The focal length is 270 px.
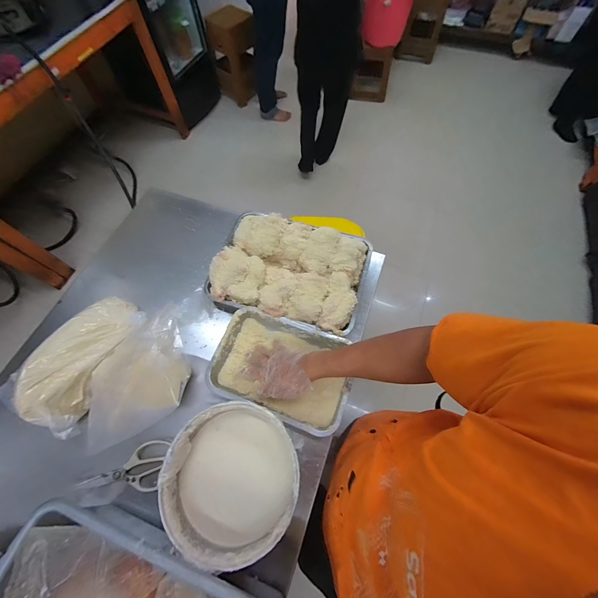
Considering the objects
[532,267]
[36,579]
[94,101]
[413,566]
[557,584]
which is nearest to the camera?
[557,584]

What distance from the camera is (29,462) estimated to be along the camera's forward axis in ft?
2.475

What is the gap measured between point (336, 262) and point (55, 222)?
6.746ft

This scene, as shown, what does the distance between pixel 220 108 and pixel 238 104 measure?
161mm

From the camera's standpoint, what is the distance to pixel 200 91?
2.211 meters

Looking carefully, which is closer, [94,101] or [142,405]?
[142,405]

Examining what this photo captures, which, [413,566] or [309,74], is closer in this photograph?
[413,566]

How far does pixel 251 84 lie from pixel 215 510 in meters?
2.819

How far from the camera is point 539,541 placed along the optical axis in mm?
153

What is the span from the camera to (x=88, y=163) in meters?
1.974

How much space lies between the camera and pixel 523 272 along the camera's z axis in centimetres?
168.5

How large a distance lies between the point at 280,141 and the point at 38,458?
8.385 ft

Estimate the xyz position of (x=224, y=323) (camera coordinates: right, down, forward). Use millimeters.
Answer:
(-195, 63, 710)

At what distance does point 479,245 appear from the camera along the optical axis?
1.828 metres

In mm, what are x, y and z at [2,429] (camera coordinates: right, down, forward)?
(-776, 343, 715)

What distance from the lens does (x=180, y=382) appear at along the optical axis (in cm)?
58.8

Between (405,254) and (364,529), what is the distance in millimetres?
1986

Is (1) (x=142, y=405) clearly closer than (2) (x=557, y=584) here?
No

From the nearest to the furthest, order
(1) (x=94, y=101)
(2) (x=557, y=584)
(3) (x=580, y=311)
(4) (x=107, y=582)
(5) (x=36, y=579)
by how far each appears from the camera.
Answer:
(2) (x=557, y=584) < (5) (x=36, y=579) < (4) (x=107, y=582) < (3) (x=580, y=311) < (1) (x=94, y=101)

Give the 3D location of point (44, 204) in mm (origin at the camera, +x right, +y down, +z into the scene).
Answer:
(-1632, -605, 1747)

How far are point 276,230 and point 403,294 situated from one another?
5.458 feet

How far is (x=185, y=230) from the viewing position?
81.9 cm

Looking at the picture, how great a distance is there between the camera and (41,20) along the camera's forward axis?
1.308 meters
